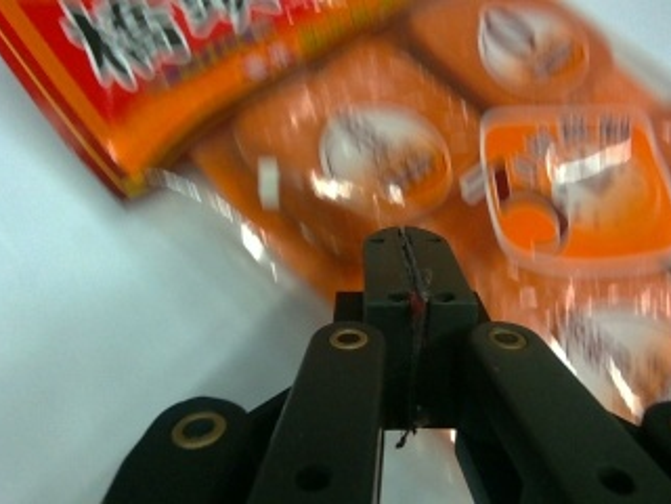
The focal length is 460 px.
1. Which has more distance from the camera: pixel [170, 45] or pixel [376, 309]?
Pixel [170, 45].
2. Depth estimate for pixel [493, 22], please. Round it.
About 0.14 m.
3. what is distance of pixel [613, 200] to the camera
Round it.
About 0.10 m.
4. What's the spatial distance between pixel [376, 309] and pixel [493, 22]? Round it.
About 0.11 m.
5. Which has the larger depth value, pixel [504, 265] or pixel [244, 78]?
Pixel [244, 78].
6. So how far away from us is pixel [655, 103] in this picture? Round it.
About 0.13 m.
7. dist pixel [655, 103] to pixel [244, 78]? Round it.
About 0.12 m.
